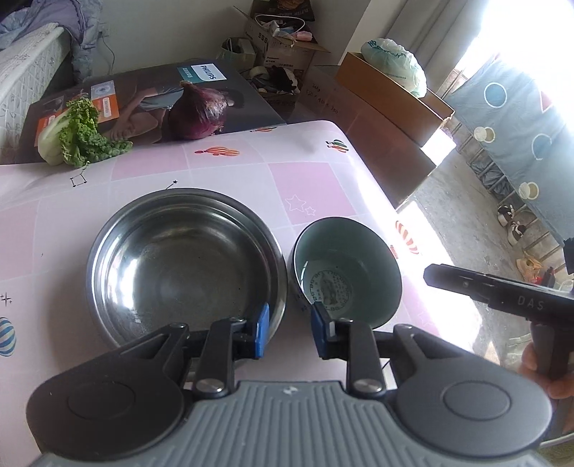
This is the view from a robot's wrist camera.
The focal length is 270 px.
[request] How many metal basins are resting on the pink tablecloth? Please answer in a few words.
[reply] Two basins
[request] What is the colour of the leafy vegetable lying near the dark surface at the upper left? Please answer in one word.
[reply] Green
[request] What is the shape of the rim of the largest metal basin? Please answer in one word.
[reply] Round
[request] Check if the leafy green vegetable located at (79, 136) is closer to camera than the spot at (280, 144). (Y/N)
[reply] Y
